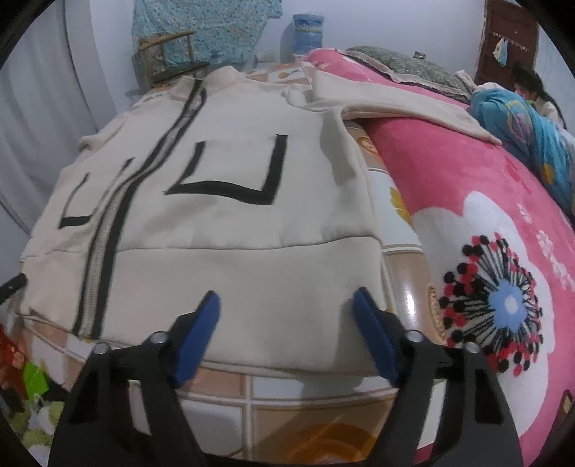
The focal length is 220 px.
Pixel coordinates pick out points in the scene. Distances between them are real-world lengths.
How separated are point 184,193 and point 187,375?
18.8 cm

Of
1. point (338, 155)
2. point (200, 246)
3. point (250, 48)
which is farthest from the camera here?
point (250, 48)

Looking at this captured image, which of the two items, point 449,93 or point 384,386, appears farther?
point 449,93

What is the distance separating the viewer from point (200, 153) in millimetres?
255

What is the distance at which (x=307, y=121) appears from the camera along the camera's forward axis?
0.270m

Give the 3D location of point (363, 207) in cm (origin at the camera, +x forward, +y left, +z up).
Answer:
(15.7, -5.6, 1.9)

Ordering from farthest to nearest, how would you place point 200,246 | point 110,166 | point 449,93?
point 449,93 → point 110,166 → point 200,246

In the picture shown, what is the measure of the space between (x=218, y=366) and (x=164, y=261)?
0.097 meters

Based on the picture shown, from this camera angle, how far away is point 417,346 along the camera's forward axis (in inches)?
2.51

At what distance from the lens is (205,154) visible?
9.98 inches

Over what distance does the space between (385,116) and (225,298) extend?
0.302 meters

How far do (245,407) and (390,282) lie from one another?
127mm

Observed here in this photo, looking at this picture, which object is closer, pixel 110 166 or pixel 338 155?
pixel 338 155

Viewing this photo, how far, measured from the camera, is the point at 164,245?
0.176 m

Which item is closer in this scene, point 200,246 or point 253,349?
point 253,349

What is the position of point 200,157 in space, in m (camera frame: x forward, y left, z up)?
(0.251, 0.109, 0.096)

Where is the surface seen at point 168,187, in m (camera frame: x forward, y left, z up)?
(0.216, 0.131, 0.051)

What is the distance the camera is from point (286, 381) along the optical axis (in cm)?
11.8

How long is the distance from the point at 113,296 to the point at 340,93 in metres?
0.398

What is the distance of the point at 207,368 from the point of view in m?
0.124

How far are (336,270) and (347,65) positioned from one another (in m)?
0.587

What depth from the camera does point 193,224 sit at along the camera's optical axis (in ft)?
0.622

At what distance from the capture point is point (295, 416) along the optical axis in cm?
10.3
